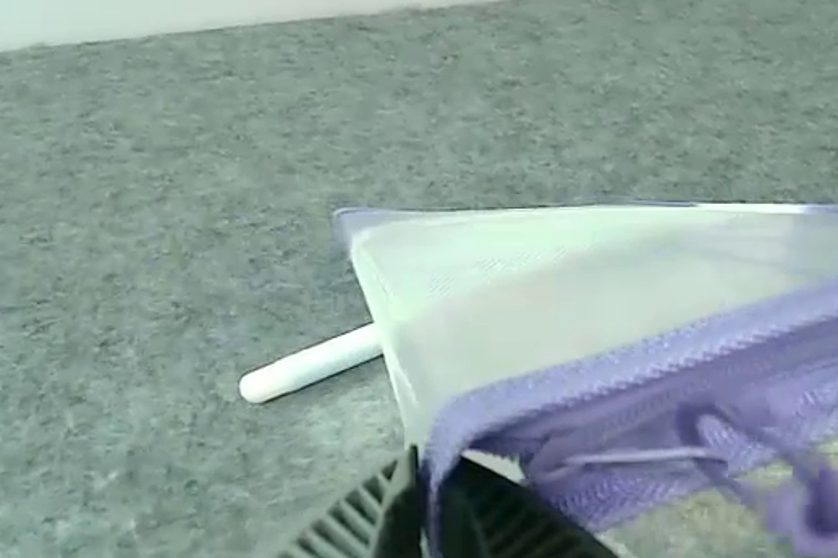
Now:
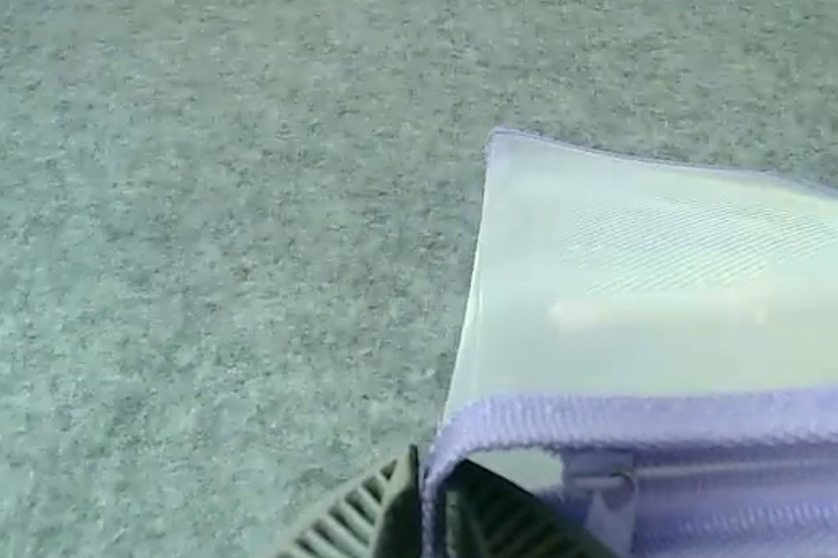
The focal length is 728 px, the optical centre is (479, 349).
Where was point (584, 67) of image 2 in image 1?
[245, 134]
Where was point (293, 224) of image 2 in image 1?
out of view
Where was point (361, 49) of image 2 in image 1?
[0, 157]
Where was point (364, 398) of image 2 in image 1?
[47, 523]
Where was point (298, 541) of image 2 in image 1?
on the gripper
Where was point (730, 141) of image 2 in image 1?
[395, 180]
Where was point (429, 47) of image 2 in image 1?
[77, 142]
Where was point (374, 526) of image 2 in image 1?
on the gripper
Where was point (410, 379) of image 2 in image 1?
[97, 488]
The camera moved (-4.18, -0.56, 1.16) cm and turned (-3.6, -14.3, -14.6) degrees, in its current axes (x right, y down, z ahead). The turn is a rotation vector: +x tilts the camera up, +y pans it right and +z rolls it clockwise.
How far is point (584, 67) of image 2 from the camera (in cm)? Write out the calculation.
Match in image 1: (245, 134)
Lens distortion: small
Corrected for the turn = (245, 134) rotated by (3.6, 14.3, 14.6) degrees = (495, 64)
Disparity in x = 495 - 584 = -89 px
Pixels from centre = 495 - 479 = 16 px
Depth = (focal length * move right - pixels from centre * move ahead) / disparity = (728 * (-4.18) - 16 * 1.16) / (-89) = (-3043.04 - 18.56) / (-89) = -3061.6 / (-89) = 34.4 cm
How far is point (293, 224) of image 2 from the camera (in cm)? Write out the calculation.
Match in image 1: out of view, so can't triangulate
Depth by eye ~ 28.1 cm
